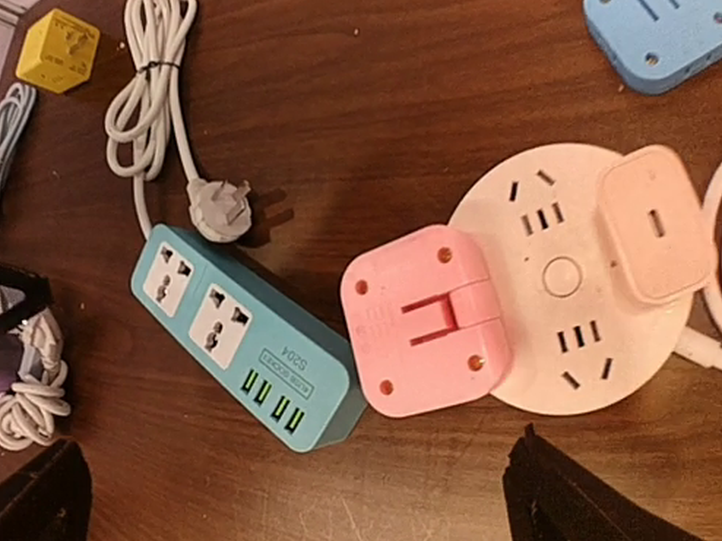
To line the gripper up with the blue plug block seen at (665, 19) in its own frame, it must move 0.10 m up.
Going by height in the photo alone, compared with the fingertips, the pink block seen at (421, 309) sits higher.
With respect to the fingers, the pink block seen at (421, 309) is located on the right.
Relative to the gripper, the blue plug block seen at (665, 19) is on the right.
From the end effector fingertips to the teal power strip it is 0.13 m.
